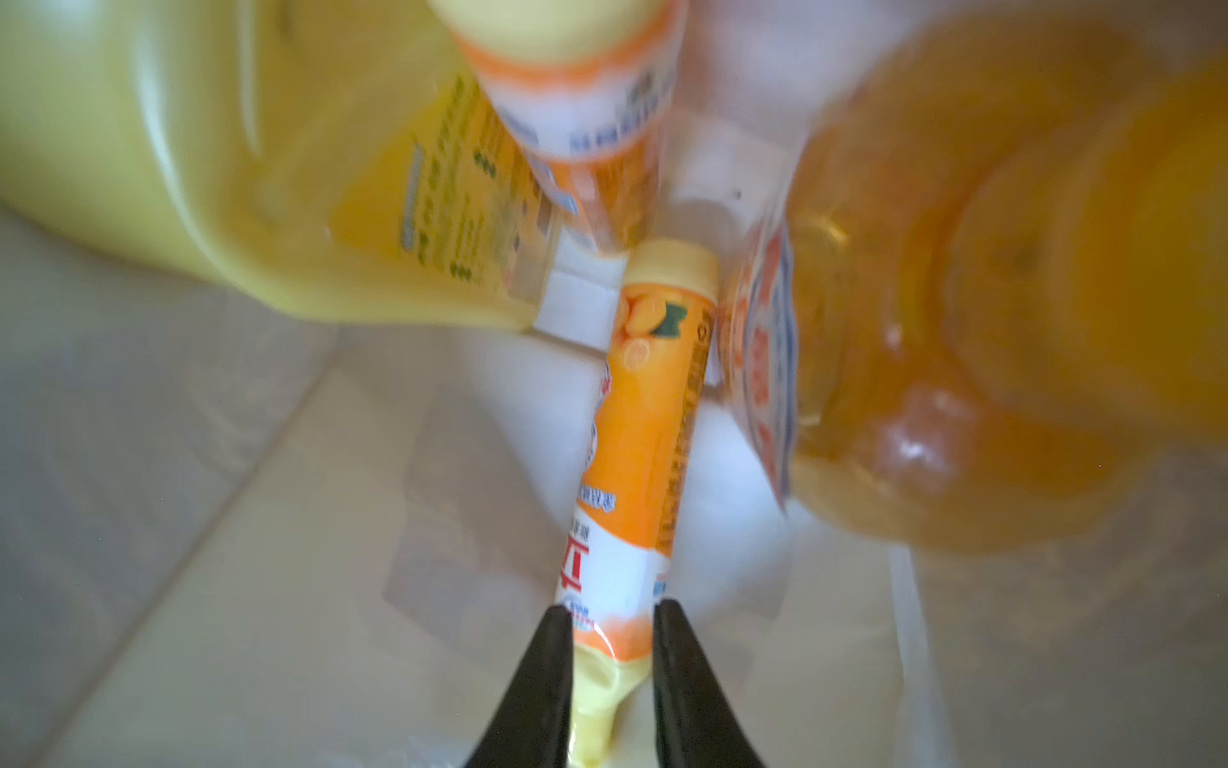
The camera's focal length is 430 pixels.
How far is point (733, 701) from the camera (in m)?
0.245
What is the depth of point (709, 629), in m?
0.253
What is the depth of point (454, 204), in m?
0.128
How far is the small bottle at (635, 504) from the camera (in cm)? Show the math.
Real size ≈ 4.9 cm
Edge pixels: (578, 493), (677, 512)
Apparent size = √((677 - 578)² + (512 - 493)²) = 101 px
Distance from the camera = focal length × real size / apparent size = 430 × 4.9 / 101 = 20.9 cm
